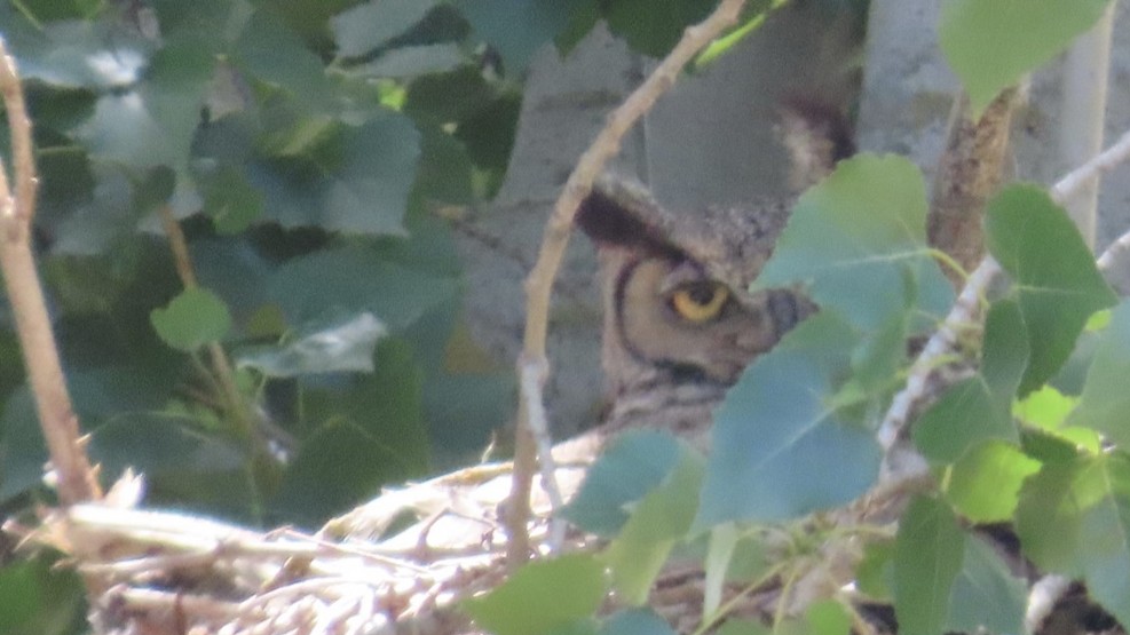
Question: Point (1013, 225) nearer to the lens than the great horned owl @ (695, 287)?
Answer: yes

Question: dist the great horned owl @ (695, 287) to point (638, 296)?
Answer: 0.042 meters

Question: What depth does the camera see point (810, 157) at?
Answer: 1.193 meters

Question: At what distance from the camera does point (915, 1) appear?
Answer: 1.171 meters

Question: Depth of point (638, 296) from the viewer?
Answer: 1.243 meters

